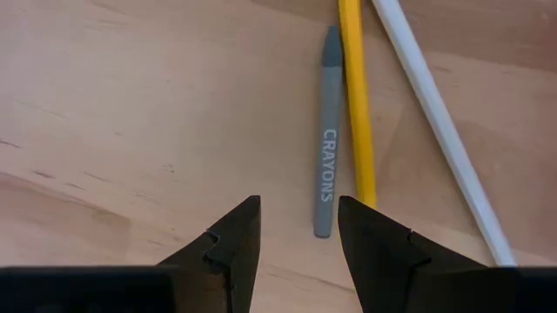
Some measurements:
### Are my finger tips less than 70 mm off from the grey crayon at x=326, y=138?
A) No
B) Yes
B

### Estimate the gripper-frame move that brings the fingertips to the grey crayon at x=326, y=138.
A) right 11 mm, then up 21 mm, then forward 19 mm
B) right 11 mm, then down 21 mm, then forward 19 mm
A

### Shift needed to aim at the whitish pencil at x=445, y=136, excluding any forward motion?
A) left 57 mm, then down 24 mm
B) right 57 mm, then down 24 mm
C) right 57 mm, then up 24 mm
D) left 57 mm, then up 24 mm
C

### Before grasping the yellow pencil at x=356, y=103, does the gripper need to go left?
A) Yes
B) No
B

